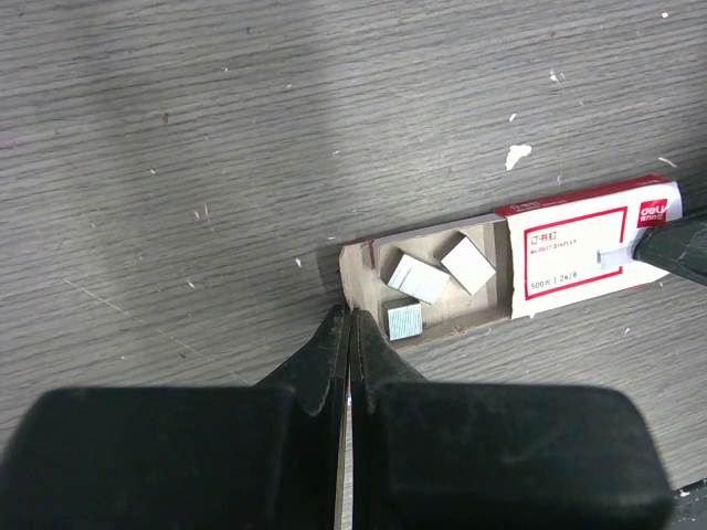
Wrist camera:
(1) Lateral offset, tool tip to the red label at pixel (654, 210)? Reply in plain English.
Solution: Something like 11.1 centimeters to the right.
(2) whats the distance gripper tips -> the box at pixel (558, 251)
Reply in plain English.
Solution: That's about 7.8 centimeters.
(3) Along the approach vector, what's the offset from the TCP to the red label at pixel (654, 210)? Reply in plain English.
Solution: 3.3 centimeters along the approach axis.
